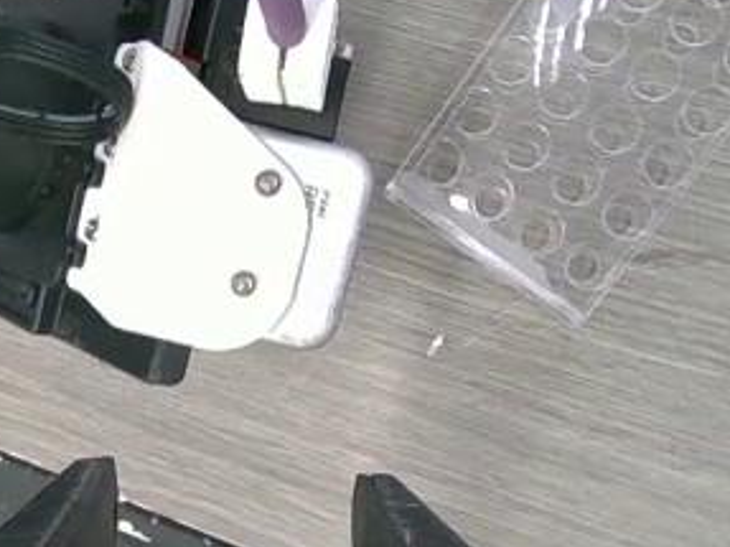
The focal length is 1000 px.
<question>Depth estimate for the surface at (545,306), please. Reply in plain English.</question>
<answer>Along the camera's viewing axis, the surface at (545,306) is 351mm out.</answer>
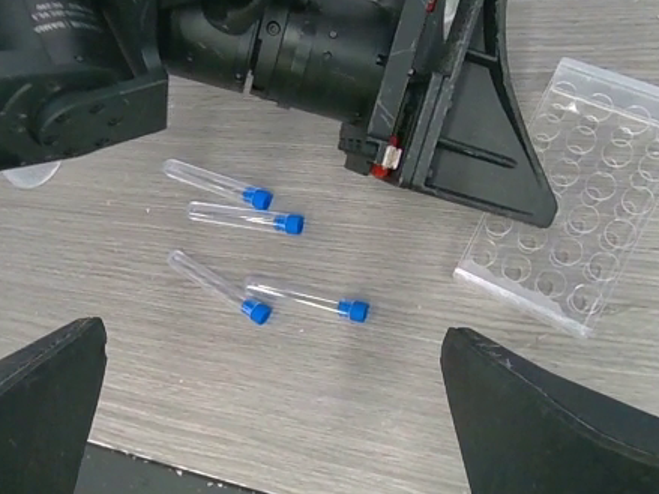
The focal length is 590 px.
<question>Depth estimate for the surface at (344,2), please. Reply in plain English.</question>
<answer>Along the camera's viewing axis, the surface at (344,2) is 260mm out.</answer>
